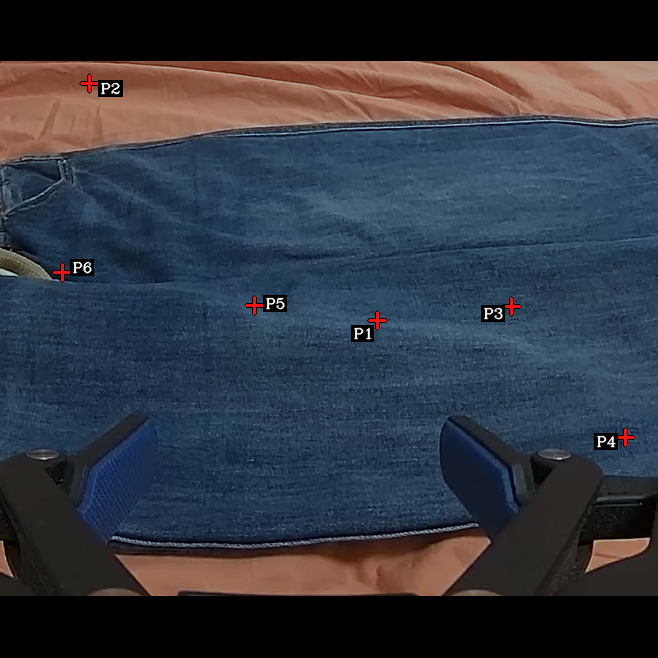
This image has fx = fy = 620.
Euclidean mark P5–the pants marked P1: 73 mm
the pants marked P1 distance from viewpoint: 363 mm
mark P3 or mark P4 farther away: mark P3
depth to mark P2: 610 mm
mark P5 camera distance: 364 mm
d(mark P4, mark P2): 618 mm
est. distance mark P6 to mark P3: 314 mm
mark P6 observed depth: 420 mm
